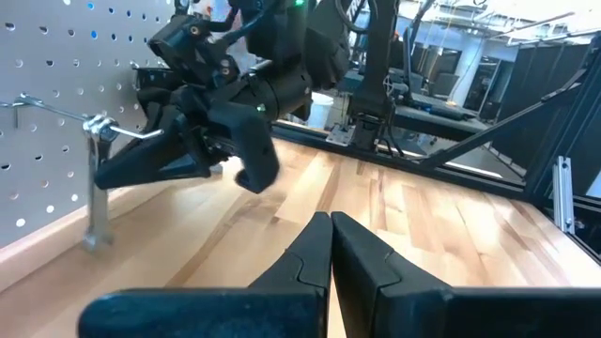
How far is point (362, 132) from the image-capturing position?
659 millimetres

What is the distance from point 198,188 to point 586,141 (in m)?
0.685

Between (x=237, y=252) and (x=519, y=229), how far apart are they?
45.3 centimetres

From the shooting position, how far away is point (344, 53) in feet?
1.052

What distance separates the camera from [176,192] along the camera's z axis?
0.388 metres

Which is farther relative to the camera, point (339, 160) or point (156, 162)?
point (339, 160)

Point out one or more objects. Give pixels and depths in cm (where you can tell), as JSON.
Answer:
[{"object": "wire hook", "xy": [52, 111]}, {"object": "slim silver wrench", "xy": [94, 188], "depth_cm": 23.5}]

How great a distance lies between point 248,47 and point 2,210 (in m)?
0.231

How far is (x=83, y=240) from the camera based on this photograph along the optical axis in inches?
10.82

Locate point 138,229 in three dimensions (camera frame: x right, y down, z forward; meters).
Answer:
(-0.166, 0.058, 0.305)

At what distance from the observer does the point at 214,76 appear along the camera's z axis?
23.3cm

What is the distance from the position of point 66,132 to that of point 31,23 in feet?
0.288

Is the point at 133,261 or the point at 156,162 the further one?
the point at 133,261

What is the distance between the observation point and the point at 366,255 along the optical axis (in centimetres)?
7.2

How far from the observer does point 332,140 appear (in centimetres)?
68.1

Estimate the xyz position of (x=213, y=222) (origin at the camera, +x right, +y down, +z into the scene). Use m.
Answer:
(-0.101, 0.057, 0.344)

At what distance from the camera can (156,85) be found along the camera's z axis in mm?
319

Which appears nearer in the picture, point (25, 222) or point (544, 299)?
point (544, 299)
